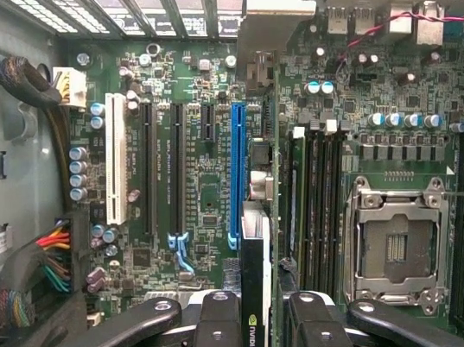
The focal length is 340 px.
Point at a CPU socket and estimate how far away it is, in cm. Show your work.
Location: (396, 229)
Edges: (343, 244), (446, 246)
Size in pixels = √((446 − 343)² + (246 − 244)²) = 103 px
Real size ≈ 7.7 cm
Depth = focal length × real size / size in pixels = 340 × 7.7 / 103 = 25.4 cm
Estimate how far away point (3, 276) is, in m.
0.17
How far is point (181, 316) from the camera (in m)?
0.10
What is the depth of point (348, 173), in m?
0.24
